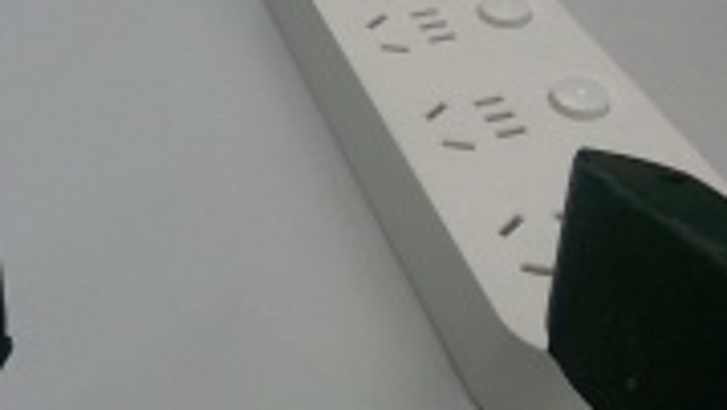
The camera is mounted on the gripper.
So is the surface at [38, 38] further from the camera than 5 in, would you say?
yes
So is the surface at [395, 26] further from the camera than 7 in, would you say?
yes
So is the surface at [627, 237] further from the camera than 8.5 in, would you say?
no
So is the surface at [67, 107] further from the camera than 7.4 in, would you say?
yes
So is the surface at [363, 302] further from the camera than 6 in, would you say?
yes
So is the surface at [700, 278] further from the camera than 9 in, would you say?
no
